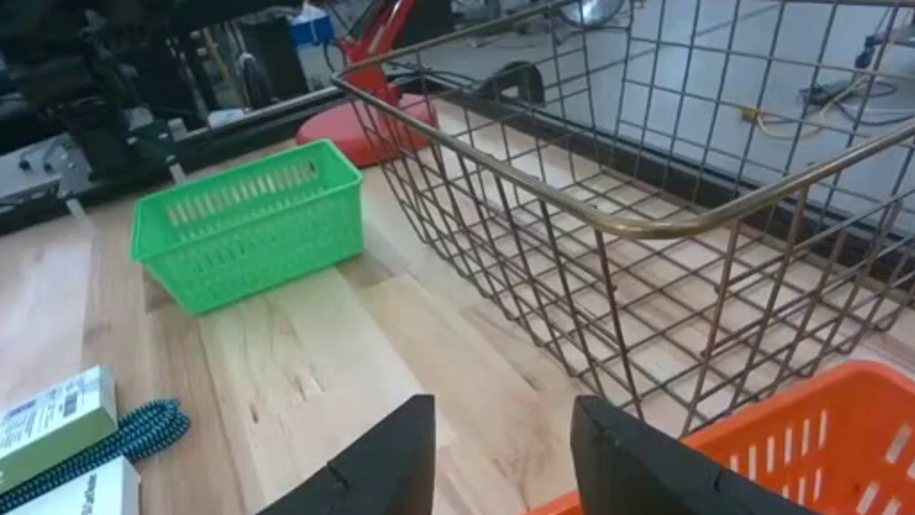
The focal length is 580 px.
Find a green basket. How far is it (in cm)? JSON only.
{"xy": [252, 226], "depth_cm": 36.8}
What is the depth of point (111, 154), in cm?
60.3
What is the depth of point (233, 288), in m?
0.388
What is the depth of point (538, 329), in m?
0.315
